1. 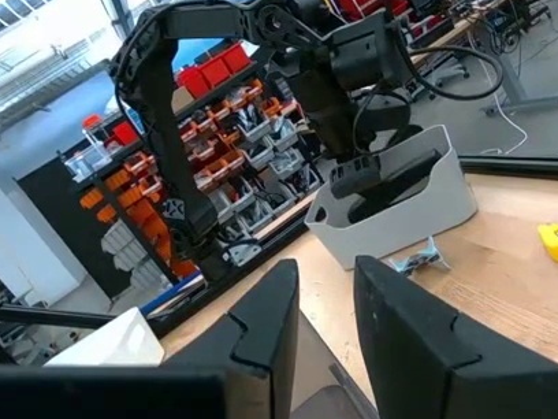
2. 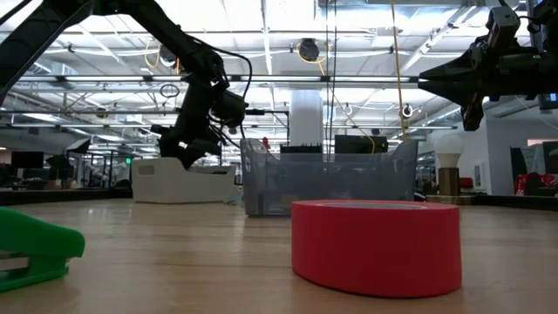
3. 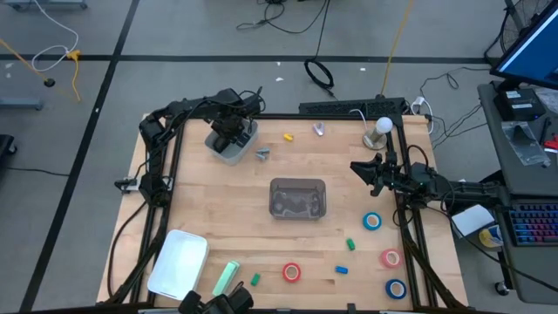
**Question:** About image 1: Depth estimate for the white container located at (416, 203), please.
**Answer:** 0.49 m

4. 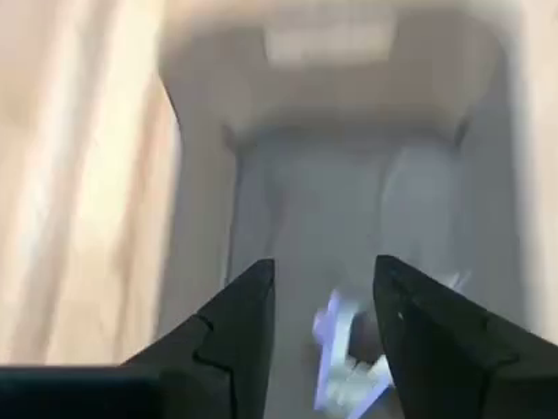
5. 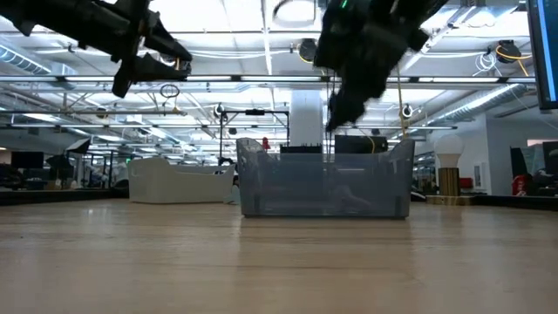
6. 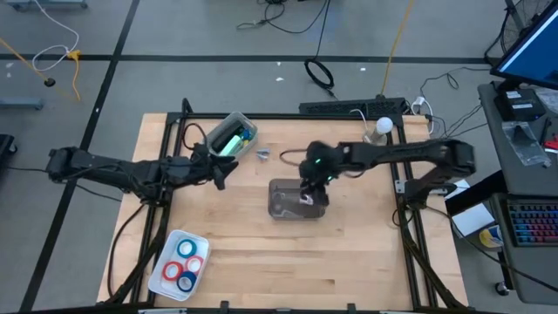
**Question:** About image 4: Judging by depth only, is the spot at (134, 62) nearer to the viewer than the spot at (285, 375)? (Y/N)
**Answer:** N

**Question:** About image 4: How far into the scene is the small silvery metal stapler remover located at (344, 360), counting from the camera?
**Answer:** 0.20 m

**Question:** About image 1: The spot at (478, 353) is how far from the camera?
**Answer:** 0.06 m

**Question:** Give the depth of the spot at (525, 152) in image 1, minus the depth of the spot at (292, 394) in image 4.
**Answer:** 2.23 m

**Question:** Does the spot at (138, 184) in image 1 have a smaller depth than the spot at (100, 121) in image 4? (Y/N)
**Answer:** N

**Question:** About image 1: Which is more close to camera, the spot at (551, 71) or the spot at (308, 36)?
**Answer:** the spot at (308, 36)

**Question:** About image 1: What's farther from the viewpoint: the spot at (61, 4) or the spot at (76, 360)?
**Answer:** the spot at (61, 4)

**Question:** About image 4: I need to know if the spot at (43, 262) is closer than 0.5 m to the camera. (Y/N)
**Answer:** Y

